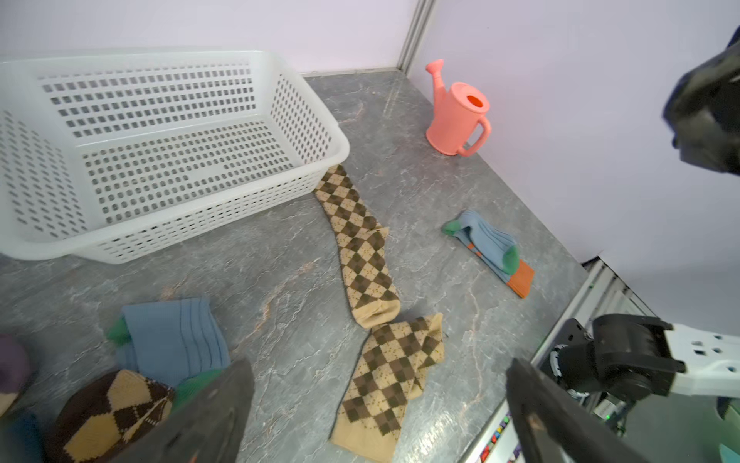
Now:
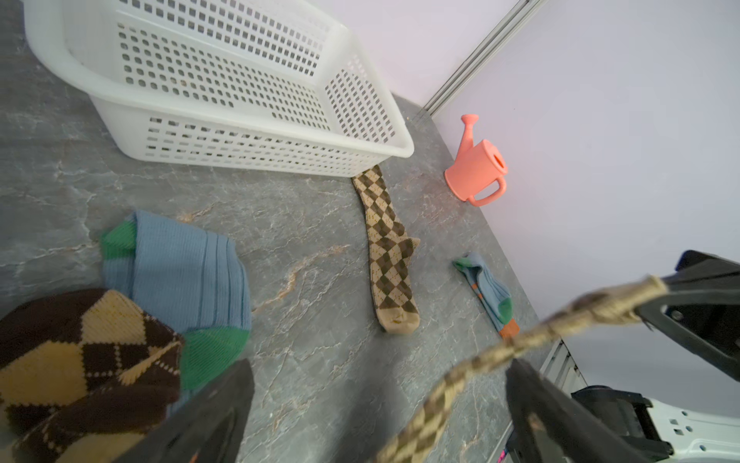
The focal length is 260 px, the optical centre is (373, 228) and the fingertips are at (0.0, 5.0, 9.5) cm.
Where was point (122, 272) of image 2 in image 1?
[129, 354]
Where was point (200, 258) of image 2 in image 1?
[177, 326]
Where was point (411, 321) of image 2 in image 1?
[391, 309]
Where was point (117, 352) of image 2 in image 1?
[135, 411]
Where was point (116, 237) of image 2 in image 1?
[116, 331]
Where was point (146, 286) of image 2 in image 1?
[145, 359]
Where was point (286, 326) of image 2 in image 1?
[266, 351]
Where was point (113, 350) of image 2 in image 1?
[133, 410]
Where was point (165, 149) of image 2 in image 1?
[140, 248]
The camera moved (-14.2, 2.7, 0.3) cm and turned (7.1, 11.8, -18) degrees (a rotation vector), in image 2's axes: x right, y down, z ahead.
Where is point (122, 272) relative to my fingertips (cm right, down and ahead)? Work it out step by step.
Same point in image 1: (129, 354)
Lens distortion: small
With the camera's turn undone = (129, 354) rotated by (-7.1, -11.8, 18) degrees = (-69, 316)
Disparity in x = -69 - 122 = -191 px
Pixels from centre = -69 - 373 = -442 px
Depth = (focal length * move right - pixels from centre * move ahead) / disparity = (260 * (-14.2) - (-442) * 0.3) / (-191) = (-3692 - (-132.6)) / (-191) = -3559.4 / (-191) = 18.6 cm
Right of the camera ≈ -18.0 cm
Down from the camera ≈ 3.0 cm
From the fingertips = (right, down, depth) - fingertips = (-18.0, 3.0, 18.6) - (0.0, 5.0, 9.5) = (-18.0, -2.0, 9.1) cm
Between the fingers? no
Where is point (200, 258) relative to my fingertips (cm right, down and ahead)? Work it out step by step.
Same point in image 1: (177, 326)
Lens distortion: small
With the camera's turn undone = (177, 326) rotated by (-7.1, -11.8, 18) degrees = (28, 296)
Disparity in x = 28 - 200 = -172 px
Pixels from centre = 28 - 373 = -345 px
Depth = (focal length * move right - pixels from centre * move ahead) / disparity = (260 * (-14.2) - (-345) * 0.3) / (-172) = (-3692 - (-103.5)) / (-172) = -3588.5 / (-172) = 20.9 cm
Right of the camera = (x - centre x) * depth / focal length = (200 - 373) * 20.9 / 260 = -13.9 cm
Down from the camera = (y - centre y) * depth / focal length = (258 - 228) * 20.9 / 260 = 2.4 cm
From the fingertips = (right, down, depth) - fingertips = (-13.9, 2.4, 20.9) - (0.0, 5.0, 9.5) = (-13.9, -2.6, 11.4) cm
Between the fingers? no
